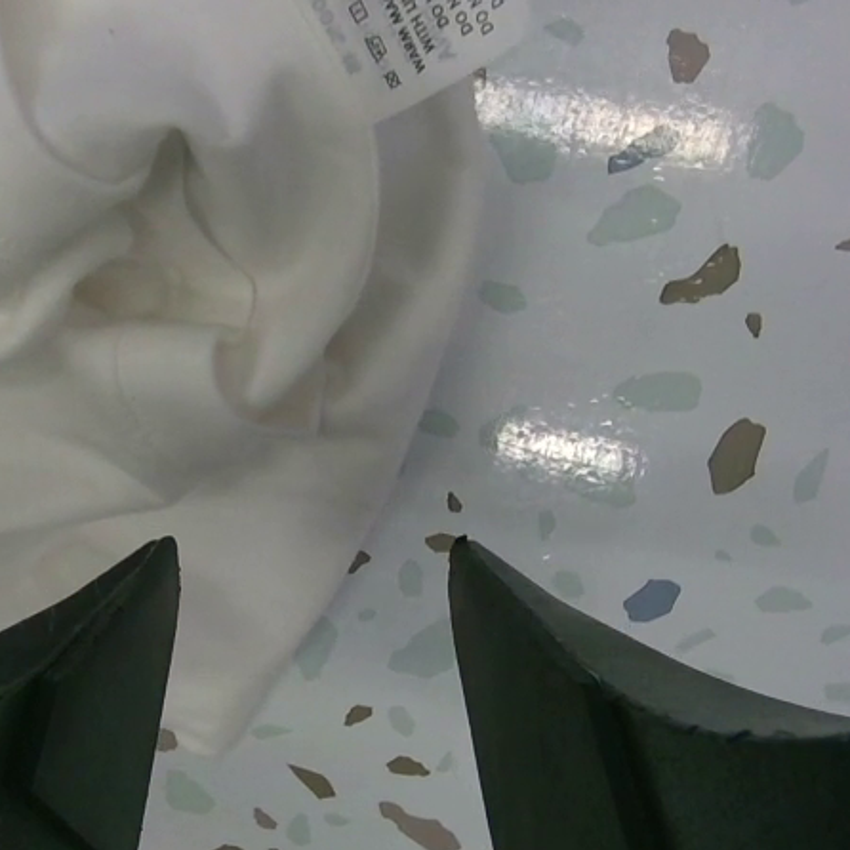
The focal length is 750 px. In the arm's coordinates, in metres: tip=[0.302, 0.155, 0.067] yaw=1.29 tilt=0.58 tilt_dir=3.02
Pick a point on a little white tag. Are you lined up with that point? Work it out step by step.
Little white tag: at (403, 48)
Going straight down, the gripper lands at: (335, 471)
Offset right in the picture: about 0.015 m
Offset up in the picture: about 0.088 m
Picture right, in the arm's axes = (cos(yaw), sin(yaw)) = (cos(1.29), sin(1.29)) = (0.277, 0.961)
Picture up, in the arm's axes = (-sin(yaw), cos(yaw)) = (-0.961, 0.277)
Move = offset right * picture right + offset up * picture up = 0.015 * (0.277, 0.961) + 0.088 * (-0.961, 0.277) = (-0.080, 0.039) m
Goal = tip + move = (0.302, 0.155) + (-0.080, 0.039) = (0.222, 0.194) m
Distance to move = sqrt((-0.080)^2 + 0.039^2) = 0.089 m
Lined up (within 0.02 m)? 0.089 >= 0.02, so no
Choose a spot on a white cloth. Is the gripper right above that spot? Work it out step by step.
White cloth: at (71, 281)
Going straight down, the gripper lands at: (335, 471)
Offset right in the picture: about -0.046 m
Offset up in the picture: about 0.053 m
Picture right, in the arm's axes = (cos(yaw), sin(yaw)) = (cos(1.29), sin(1.29)) = (0.277, 0.961)
Picture up, in the arm's axes = (-sin(yaw), cos(yaw)) = (-0.961, 0.277)
Move = offset right * picture right + offset up * picture up = -0.046 * (0.277, 0.961) + 0.053 * (-0.961, 0.277) = (-0.064, -0.030) m
Goal = tip + move = (0.302, 0.155) + (-0.064, -0.030) = (0.238, 0.125) m
Distance to move = sqrt((-0.064)^2 + (-0.030)^2) = 0.071 m
Lined up (within 0.02 m)? 0.071 >= 0.02, so no
